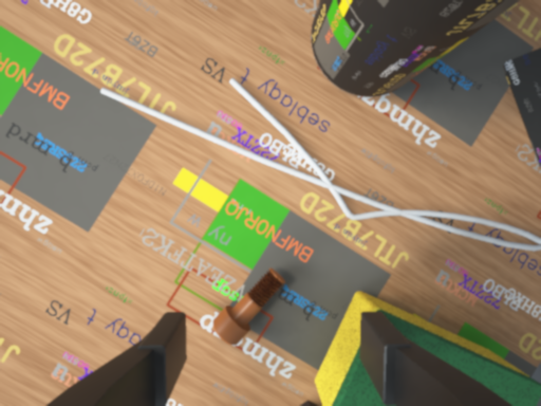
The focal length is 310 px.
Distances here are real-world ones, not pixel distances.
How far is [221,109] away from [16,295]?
0.506 feet

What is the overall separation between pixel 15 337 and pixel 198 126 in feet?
0.512

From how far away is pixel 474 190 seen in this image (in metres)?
0.186

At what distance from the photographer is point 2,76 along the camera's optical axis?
167mm

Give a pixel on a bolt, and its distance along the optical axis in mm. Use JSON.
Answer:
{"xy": [245, 310], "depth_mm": 164}

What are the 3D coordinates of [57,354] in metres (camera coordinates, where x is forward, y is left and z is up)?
(0.173, 0.120, -0.085)

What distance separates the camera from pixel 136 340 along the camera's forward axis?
17.6 cm

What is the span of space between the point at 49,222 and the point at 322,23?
178mm

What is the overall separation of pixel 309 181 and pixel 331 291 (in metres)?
0.066

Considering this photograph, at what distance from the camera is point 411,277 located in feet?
0.606

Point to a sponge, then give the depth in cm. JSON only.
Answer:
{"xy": [356, 387], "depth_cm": 14.7}

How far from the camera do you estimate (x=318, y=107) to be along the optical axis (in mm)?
178

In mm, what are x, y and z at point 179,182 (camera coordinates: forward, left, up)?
(175, 52, 12)

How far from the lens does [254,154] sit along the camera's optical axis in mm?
174

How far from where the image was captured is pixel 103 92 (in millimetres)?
168

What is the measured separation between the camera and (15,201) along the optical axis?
0.170m
